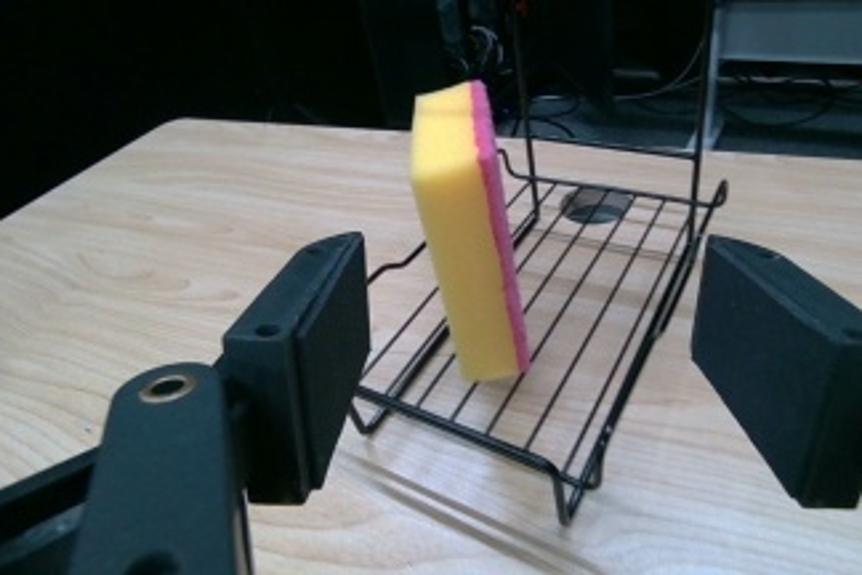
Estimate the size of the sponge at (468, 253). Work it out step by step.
Physical span ≈ 12.3 cm
Edges: (442, 91), (489, 380)
Apparent span = √((489 − 442)² + (380 − 91)²) = 293 px
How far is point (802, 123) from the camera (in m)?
1.66
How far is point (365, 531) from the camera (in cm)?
24.8
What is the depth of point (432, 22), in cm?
134.0
